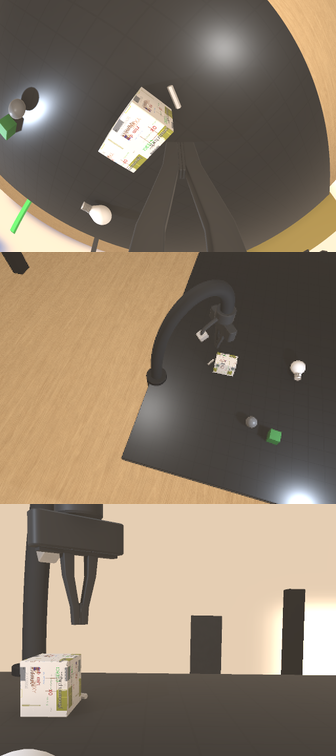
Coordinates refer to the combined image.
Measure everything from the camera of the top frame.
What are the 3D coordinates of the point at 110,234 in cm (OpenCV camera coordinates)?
(-23.4, 44.6, 48.5)

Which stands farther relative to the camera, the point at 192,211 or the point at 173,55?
the point at 192,211

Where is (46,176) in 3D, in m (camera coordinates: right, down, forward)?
(-0.350, 0.144, 0.323)

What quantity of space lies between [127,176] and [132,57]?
239 millimetres

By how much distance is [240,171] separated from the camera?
1.016 feet

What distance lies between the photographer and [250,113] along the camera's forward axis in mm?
244

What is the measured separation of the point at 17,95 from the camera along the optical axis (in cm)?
21.1

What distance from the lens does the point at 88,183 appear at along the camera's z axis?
12.80 inches

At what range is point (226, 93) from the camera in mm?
227

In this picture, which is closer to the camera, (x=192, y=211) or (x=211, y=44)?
(x=211, y=44)

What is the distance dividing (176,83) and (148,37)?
79 mm

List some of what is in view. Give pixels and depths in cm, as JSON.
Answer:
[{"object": "ball", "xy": [16, 108], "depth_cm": 19.2}, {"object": "bulb", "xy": [98, 213], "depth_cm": 32.6}, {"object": "box", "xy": [138, 131], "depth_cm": 17.4}, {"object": "block", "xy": [7, 126], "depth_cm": 21.4}]

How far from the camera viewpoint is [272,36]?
0.178 metres

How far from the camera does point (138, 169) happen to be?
29.9cm

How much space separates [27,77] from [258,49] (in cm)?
42.0

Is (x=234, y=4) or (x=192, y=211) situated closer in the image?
(x=234, y=4)

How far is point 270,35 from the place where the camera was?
17.8 centimetres

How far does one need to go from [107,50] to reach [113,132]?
0.402 feet
